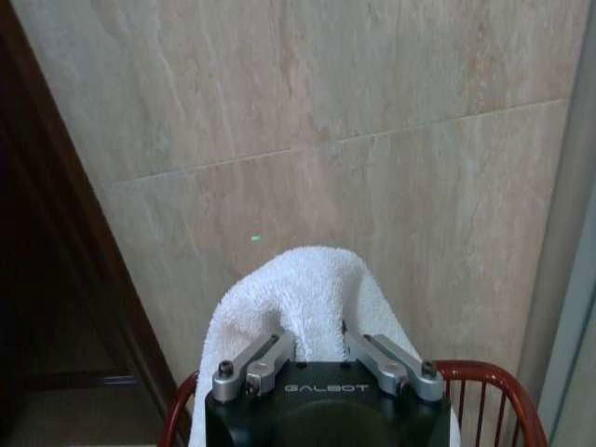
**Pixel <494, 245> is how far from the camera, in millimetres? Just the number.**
355

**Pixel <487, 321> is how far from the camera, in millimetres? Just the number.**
396

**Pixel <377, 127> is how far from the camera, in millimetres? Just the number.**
327

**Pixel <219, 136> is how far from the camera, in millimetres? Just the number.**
359

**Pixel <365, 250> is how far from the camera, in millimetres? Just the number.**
386

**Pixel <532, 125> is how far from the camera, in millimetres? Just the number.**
302

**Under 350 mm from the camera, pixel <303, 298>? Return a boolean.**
True

